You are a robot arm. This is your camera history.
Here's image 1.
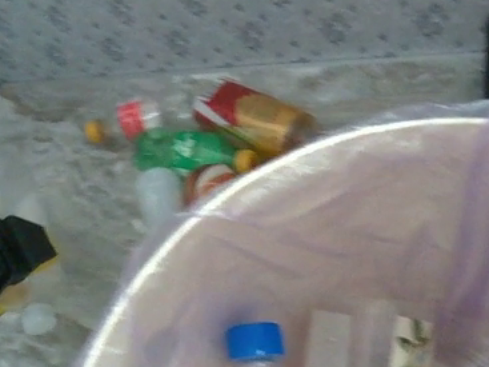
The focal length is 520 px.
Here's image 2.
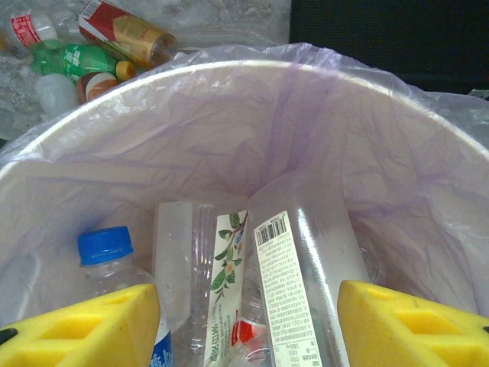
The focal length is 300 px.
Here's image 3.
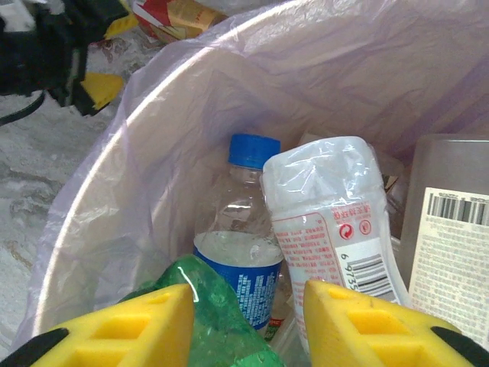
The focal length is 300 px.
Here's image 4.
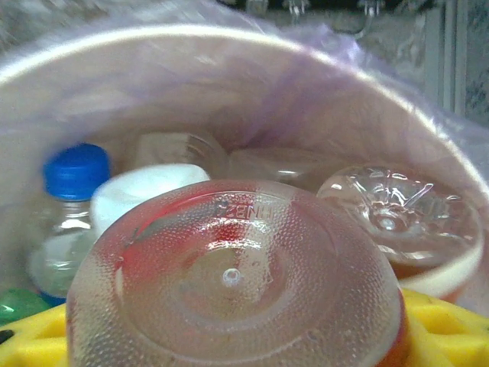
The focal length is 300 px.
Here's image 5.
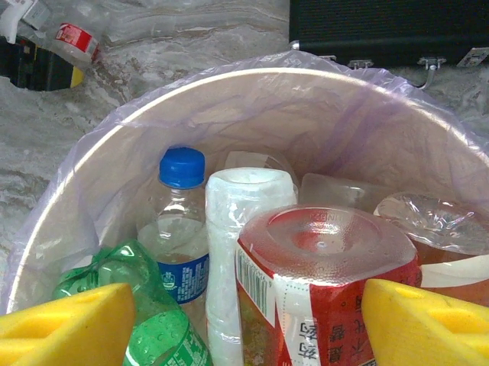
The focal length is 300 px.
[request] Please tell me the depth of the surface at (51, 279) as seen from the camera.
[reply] approximately 0.172 m
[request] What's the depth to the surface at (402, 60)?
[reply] approximately 0.411 m
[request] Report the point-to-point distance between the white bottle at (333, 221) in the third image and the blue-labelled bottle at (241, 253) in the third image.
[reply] approximately 0.061 m
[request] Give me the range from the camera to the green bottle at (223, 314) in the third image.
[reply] approximately 0.137 m
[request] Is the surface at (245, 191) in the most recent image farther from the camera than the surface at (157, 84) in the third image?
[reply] yes
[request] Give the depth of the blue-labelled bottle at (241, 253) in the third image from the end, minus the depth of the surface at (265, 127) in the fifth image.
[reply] -0.040 m
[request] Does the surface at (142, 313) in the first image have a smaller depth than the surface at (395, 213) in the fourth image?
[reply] no
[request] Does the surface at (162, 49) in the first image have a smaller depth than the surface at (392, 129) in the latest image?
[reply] no
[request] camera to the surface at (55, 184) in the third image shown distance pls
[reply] approximately 0.480 m
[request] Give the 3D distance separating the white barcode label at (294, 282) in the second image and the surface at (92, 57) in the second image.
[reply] approximately 0.445 m
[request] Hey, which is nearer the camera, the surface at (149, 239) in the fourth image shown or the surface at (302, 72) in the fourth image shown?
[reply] the surface at (149, 239) in the fourth image shown
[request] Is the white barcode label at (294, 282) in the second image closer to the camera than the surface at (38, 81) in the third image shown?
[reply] yes
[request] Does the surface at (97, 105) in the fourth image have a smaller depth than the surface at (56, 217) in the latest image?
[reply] yes
